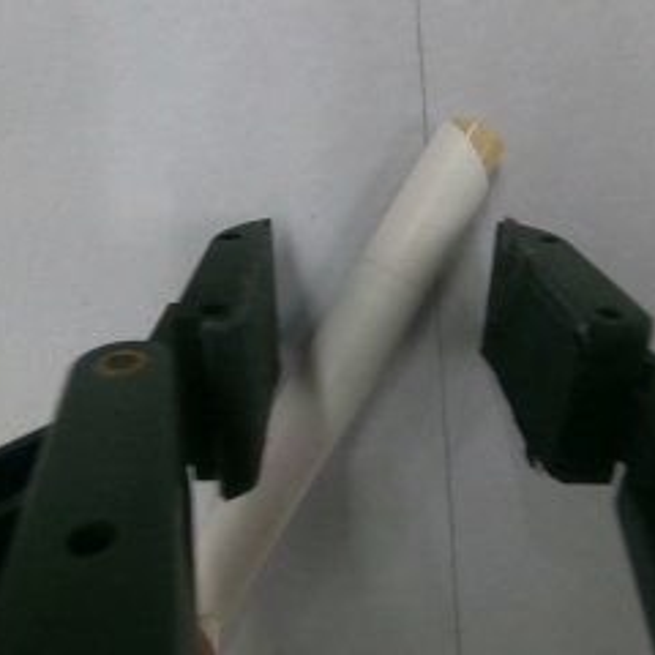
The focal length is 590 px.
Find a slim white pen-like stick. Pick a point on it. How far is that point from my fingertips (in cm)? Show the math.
Where the fingertips would meet: at (369, 301), depth ~ 10.8 cm
Slim white pen-like stick: at (446, 186), depth ~ 9.6 cm
Forward = object depth - fingertip depth = 9.6 - 10.8 = -1.2 cm
Right of the fingertips ~ 1.2 cm
Down from the fingertips ~ -1.8 cm
Straight-line distance = sqrt(forward**2 + right**2 + down**2) = sqrt((-1.2)**2 + 1.2**2 + (-1.8)**2) = 2.5 cm
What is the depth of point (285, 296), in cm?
10.8
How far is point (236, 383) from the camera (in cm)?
7.1
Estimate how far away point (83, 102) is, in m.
0.10
